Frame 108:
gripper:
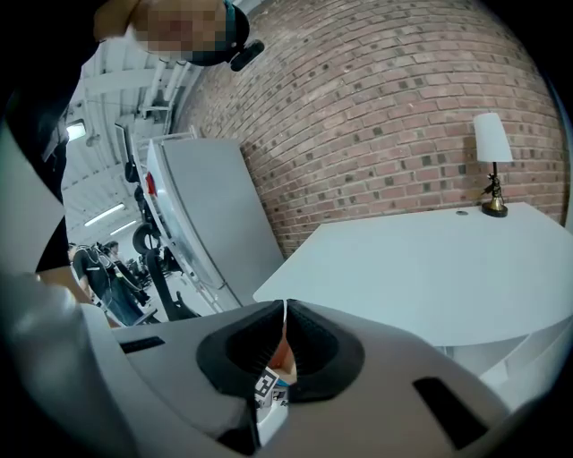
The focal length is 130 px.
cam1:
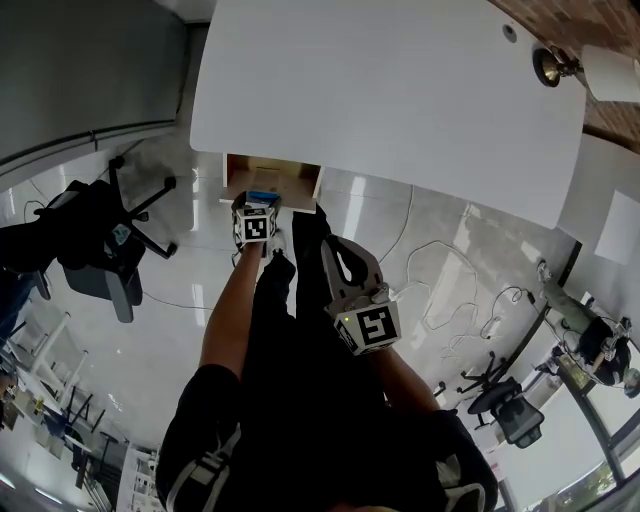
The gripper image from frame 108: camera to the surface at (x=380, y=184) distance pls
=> The depth is 55.5 cm.
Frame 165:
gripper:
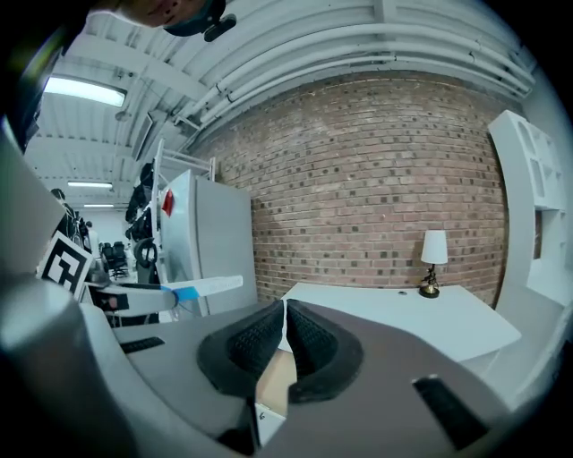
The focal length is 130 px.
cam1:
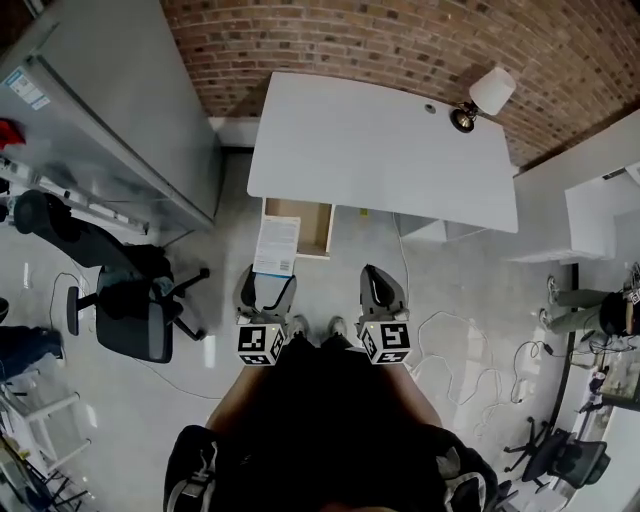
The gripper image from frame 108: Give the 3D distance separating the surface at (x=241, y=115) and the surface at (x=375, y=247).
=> They're about 111.3 cm apart.
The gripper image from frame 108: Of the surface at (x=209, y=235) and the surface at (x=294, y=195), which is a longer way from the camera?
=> Looks like the surface at (x=294, y=195).
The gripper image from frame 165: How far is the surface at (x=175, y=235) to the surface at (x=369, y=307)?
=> That's roughly 116.5 cm.
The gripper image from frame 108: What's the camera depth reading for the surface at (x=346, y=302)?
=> The depth is 29.0 cm.
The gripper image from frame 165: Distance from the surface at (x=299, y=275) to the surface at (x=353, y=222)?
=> About 55.4 cm apart.
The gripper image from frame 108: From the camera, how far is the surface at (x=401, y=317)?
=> The surface at (x=401, y=317) sits about 19.6 cm away.
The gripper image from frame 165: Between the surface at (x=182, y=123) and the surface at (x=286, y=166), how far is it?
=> approx 149.9 cm
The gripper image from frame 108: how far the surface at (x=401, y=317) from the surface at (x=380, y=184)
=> Roughly 56.9 cm.
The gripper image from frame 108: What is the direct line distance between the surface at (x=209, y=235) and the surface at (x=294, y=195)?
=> About 53.9 cm, straight-line.
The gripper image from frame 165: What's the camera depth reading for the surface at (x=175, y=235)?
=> Its depth is about 67.0 cm.
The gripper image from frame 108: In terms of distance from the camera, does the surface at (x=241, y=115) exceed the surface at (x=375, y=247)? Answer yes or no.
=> yes
